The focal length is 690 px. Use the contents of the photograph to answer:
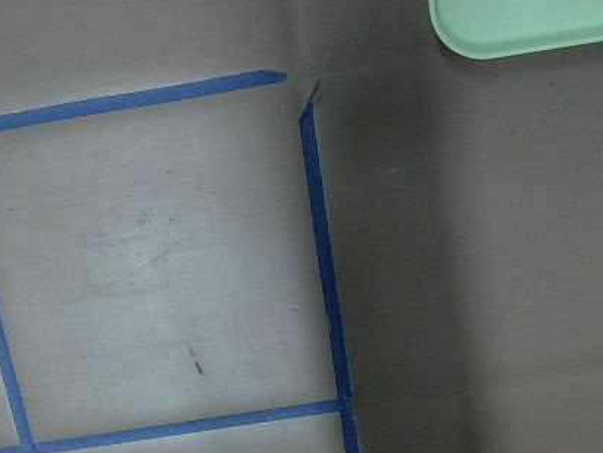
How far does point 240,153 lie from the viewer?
47.4cm

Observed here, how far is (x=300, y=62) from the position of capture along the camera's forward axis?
0.463 meters

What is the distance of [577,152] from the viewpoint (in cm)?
48.2

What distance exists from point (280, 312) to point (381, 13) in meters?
0.217

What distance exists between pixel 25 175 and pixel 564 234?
0.380 m

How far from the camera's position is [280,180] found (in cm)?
47.9

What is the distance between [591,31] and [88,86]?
13.13 inches

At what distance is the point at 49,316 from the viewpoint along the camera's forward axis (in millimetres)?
495

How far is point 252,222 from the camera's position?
485mm

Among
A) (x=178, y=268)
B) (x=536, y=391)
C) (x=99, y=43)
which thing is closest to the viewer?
(x=99, y=43)

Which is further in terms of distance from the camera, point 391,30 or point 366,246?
point 366,246

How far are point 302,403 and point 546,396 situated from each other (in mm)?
184

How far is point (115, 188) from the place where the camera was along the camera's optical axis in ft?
1.562

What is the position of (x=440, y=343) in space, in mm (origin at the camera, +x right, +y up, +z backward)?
(102, -87, -512)

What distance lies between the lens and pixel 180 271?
49.1 centimetres

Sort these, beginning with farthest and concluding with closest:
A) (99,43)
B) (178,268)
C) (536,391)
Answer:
(536,391) → (178,268) → (99,43)

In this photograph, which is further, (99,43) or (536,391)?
(536,391)

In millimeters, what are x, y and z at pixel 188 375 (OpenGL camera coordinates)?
(-85, -112, -510)

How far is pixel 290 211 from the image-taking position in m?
0.485

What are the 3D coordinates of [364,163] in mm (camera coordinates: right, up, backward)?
(43, 43, -480)

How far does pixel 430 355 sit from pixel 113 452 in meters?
0.254

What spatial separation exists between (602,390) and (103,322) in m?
0.376

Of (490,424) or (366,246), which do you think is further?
(490,424)
